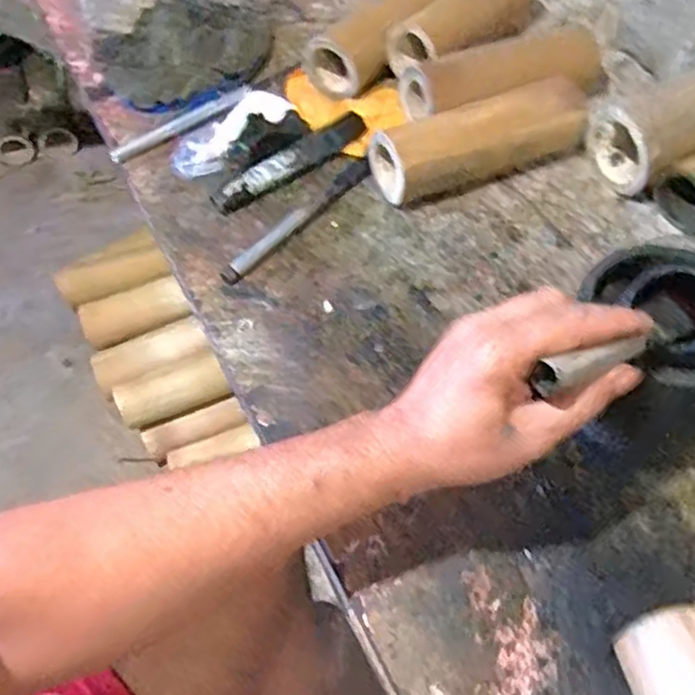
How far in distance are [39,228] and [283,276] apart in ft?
2.94

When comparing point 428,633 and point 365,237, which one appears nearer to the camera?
point 428,633

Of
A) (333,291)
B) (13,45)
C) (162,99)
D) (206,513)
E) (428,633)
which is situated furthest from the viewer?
(13,45)

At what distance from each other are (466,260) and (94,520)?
35.1 centimetres

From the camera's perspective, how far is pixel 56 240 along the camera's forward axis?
132.2 cm

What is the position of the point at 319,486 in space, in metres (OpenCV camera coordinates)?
(-0.014, 0.069, 0.350)

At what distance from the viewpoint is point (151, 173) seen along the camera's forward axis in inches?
24.83

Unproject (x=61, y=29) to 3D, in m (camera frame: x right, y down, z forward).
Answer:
(-0.301, -0.335, 0.754)

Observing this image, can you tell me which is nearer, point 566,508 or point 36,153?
point 566,508

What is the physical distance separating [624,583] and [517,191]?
330mm

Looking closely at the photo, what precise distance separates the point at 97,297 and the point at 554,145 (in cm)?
79.5

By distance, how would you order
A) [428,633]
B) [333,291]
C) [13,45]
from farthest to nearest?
[13,45] → [333,291] → [428,633]

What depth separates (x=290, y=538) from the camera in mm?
354

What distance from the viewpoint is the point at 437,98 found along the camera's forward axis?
1.951 feet

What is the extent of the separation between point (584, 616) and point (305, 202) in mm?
377

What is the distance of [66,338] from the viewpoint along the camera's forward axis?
3.885 ft

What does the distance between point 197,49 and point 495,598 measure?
58.6 cm

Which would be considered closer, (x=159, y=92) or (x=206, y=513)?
(x=206, y=513)

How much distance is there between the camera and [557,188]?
609mm

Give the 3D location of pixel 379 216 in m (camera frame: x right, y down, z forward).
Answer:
(0.026, -0.108, 0.591)

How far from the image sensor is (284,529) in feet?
1.15

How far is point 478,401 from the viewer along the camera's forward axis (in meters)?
0.34

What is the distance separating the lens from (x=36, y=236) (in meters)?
1.28
